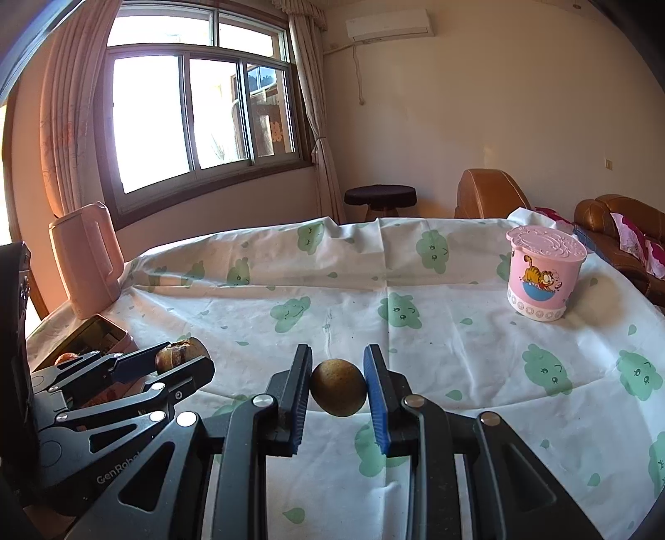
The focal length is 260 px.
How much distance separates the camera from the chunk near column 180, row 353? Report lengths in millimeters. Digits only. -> 140
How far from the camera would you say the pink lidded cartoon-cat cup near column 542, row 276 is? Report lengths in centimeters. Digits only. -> 19.6
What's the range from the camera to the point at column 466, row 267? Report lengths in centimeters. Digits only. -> 30.7
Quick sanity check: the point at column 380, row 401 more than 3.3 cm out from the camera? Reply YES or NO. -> YES
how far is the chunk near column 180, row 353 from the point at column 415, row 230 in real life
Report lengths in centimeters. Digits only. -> 31.8
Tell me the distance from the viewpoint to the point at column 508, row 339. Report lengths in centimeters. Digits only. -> 20.6
